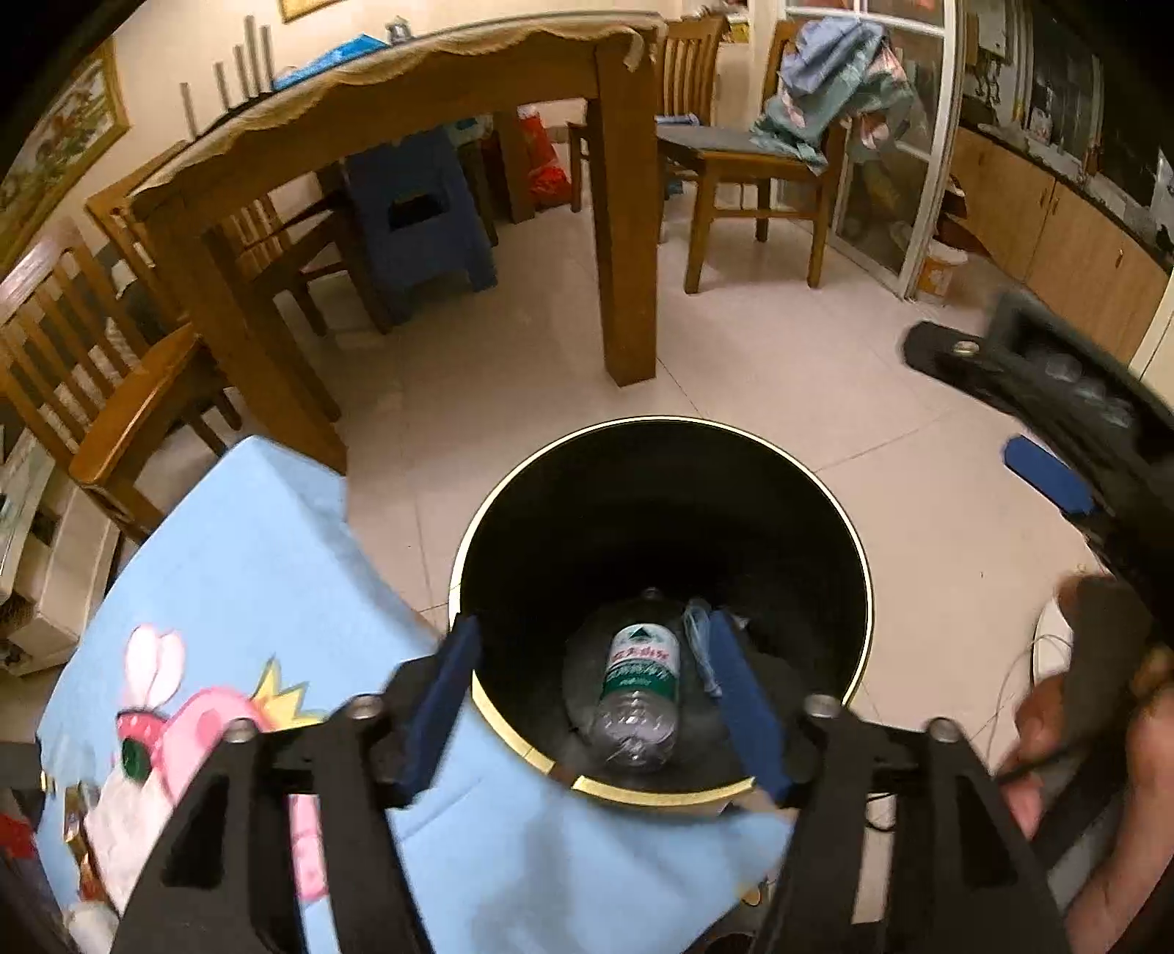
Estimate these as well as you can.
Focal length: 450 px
Would rotating the camera to the left push the light-blue cartoon cloth at (254, 571) further from the centre of view?
no
If you read the photo like a line of Hebrew text, does the light-blue cartoon cloth at (254, 571) come after or before the middle?
after
